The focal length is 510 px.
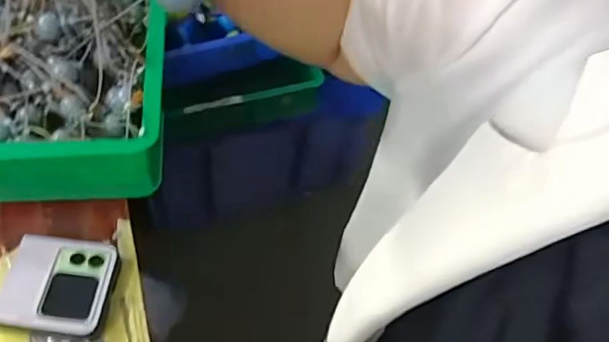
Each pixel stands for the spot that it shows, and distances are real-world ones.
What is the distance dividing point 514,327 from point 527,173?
0.064 m

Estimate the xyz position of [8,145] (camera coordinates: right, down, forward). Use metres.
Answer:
(-0.241, -0.020, 0.384)

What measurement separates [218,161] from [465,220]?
38.45 inches

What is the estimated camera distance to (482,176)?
0.814 feet

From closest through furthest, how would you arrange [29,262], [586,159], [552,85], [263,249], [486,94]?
[586,159]
[552,85]
[486,94]
[29,262]
[263,249]

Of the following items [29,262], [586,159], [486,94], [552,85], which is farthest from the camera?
[29,262]

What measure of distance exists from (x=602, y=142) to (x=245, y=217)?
1116mm

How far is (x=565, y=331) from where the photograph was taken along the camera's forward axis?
22.1cm

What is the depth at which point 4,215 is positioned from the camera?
0.430 m

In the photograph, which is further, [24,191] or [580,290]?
[24,191]

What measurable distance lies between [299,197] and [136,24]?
830 mm

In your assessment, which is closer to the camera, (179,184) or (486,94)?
(486,94)

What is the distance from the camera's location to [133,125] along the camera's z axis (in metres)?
0.463

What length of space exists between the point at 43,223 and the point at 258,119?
549 millimetres

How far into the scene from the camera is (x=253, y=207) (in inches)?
50.55

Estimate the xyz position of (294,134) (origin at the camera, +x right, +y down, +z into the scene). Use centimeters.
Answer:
(-2.9, -8.5, 121.4)

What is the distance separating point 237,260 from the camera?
1286 millimetres

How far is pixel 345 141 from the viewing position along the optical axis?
1.273 meters

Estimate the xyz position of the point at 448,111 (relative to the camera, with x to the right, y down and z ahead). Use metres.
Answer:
(0.080, -0.035, 0.318)

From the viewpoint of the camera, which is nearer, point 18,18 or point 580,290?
point 580,290

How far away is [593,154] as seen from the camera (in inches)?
8.26

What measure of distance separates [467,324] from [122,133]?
1.125ft

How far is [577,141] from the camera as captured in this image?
0.217 m
